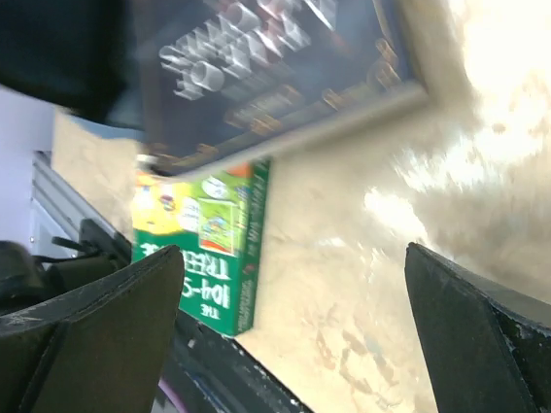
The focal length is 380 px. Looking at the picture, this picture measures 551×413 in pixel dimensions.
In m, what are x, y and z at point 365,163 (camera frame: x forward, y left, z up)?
(0.220, -0.053, 0.025)

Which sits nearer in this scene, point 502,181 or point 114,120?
point 502,181

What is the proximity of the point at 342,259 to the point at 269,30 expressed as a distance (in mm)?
137

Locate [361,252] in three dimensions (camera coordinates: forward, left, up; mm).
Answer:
(227, -51, -27)

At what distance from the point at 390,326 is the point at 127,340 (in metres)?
0.159

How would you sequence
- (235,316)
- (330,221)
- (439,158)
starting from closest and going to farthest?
(439,158) → (330,221) → (235,316)

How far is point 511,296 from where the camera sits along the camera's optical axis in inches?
3.49

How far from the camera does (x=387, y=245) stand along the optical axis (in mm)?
215

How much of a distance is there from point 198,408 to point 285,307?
15.1 centimetres

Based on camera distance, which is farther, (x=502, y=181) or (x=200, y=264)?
(x=200, y=264)

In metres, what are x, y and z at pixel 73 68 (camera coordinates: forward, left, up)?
(0.287, 0.149, 0.102)

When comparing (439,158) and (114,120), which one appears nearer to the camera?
(439,158)

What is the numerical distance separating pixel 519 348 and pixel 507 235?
120 millimetres

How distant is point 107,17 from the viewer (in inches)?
11.56

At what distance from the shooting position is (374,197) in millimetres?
218

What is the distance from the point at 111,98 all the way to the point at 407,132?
219mm

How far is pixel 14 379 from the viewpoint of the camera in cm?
6.3

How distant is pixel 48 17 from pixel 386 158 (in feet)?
0.835

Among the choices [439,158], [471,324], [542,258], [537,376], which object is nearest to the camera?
[537,376]

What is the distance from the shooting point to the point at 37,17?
0.272m

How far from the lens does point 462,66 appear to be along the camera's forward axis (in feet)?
0.592

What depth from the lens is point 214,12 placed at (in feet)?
0.666

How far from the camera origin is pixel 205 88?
20.3cm
